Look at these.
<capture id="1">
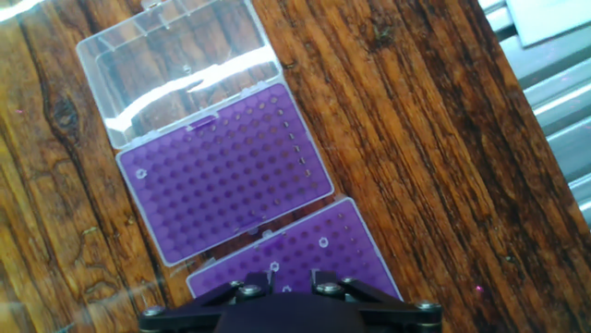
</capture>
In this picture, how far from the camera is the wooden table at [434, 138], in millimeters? 318
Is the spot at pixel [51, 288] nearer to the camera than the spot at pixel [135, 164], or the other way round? spot at pixel [135, 164]
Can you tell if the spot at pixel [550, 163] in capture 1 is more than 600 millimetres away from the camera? No
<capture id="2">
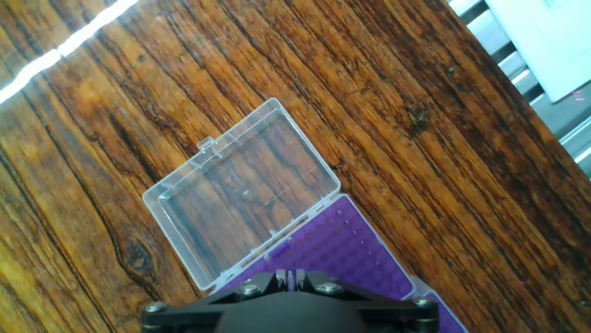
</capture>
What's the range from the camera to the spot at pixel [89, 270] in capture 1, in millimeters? 322
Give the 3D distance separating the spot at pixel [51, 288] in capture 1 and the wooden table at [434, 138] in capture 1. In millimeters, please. 314
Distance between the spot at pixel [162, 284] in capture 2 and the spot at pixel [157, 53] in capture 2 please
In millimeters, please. 186
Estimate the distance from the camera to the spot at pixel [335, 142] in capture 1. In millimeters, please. 319
